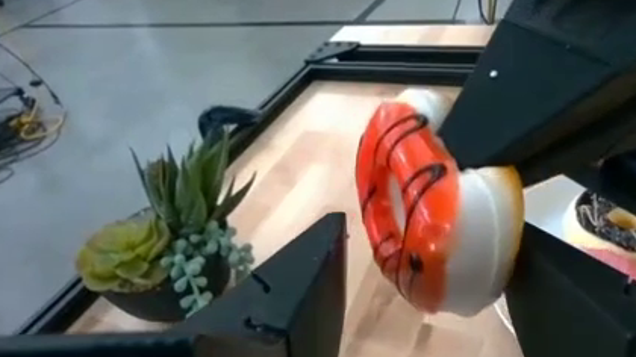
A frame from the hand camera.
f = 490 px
proximity winner pixel (x=235, y=41) vs pixel (x=617, y=316) = pixel (x=617, y=316)
proximity winner pixel (x=233, y=21) vs pixel (x=20, y=117) = pixel (x=20, y=117)
proximity winner pixel (x=11, y=188) vs pixel (x=194, y=49) = pixel (x=11, y=188)
straight-line distance pixel (x=233, y=21) to pixel (x=617, y=316) = 350 cm
measured depth of pixel (x=38, y=58) = 358 cm
pixel (x=11, y=188) to pixel (x=20, y=117) dist = 51 cm
